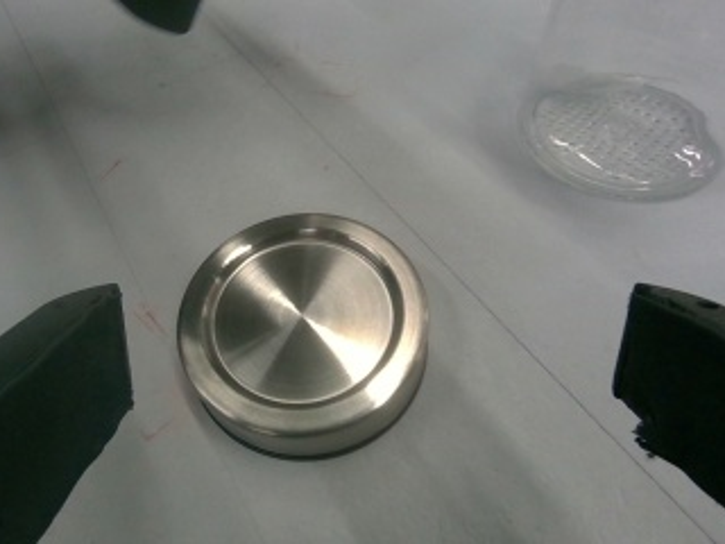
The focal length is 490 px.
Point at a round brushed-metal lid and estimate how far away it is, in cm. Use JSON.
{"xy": [304, 309], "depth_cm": 14.2}
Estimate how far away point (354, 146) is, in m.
0.203
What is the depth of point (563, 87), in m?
0.212
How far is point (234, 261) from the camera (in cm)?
15.2
